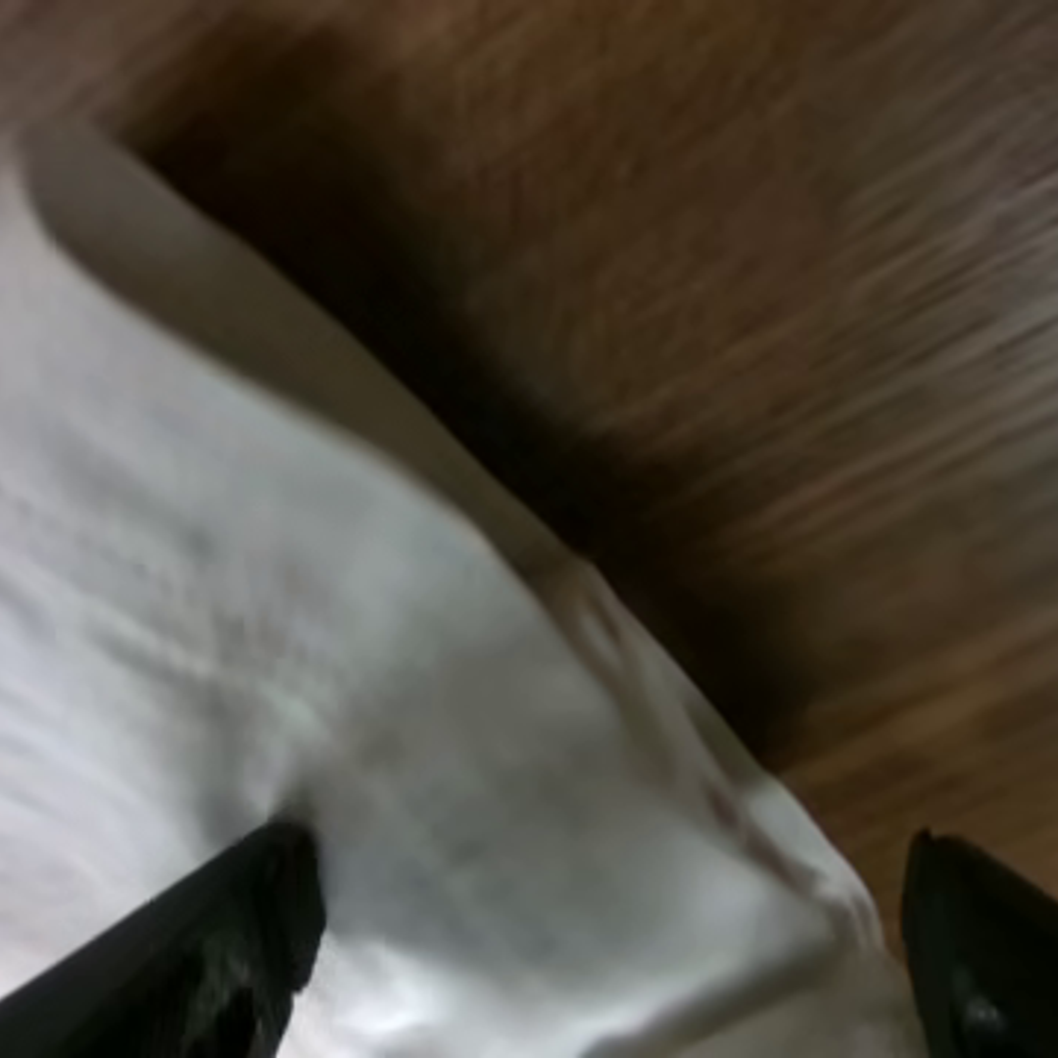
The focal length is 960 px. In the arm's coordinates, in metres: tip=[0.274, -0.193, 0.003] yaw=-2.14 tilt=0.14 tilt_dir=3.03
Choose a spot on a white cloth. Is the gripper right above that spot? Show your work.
White cloth: pixel (113, 612)
Going straight down, the gripper lands at: (606, 822)
Offset right in the image ≈ -0.045 m
Offset up in the image ≈ 0.026 m
Image right, in the arm's axes = (cos(yaw), sin(yaw)) = (cos(-2.14), sin(-2.14)) = (-0.539, -0.842)
Image up, in the arm's axes = (-sin(yaw), cos(yaw)) = (0.842, -0.539)
Move = offset right · image right + offset up · image up = -0.045 · (-0.539, -0.842) + 0.026 · (0.842, -0.539) = (0.046, 0.024) m
Goal = tip + move = (0.274, -0.193) + (0.046, 0.024) = (0.320, -0.169) m
Distance to move = √(0.046² + 0.024²) = 0.052 m
Lined up (within 0.02 m)? 0.052 ≥ 0.02, so no
